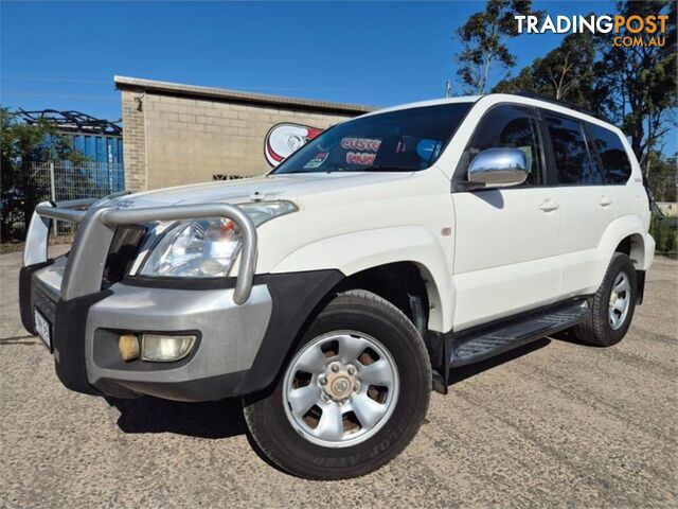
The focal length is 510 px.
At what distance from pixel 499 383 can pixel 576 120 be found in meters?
2.16

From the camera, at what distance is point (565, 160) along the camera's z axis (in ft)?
12.2

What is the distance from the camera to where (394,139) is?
3.20m

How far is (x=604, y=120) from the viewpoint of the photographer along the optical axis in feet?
14.6

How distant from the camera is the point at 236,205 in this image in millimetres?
2031

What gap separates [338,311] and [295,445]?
589 millimetres

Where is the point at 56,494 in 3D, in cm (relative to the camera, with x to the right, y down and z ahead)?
(-118, 100, 212)

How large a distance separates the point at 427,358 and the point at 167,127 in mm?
10914

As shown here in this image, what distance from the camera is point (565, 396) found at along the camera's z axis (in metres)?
3.21

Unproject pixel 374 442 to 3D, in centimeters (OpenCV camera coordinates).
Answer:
(16, 84, 227)

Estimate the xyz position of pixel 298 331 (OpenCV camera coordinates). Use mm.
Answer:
(-160, 301, 1990)

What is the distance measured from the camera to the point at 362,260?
7.15 ft

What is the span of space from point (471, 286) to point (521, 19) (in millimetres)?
18188

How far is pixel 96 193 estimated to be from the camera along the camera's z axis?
41.2 feet

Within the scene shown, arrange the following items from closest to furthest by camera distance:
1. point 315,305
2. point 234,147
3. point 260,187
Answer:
point 315,305, point 260,187, point 234,147

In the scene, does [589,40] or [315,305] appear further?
[589,40]

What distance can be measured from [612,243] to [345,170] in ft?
7.75

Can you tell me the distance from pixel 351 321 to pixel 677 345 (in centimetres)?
367

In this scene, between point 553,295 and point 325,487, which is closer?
point 325,487

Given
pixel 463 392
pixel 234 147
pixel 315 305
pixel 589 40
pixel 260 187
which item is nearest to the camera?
pixel 315 305

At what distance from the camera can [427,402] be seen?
239 cm

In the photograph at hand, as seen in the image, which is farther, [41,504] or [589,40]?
[589,40]

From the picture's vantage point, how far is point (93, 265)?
1982 millimetres
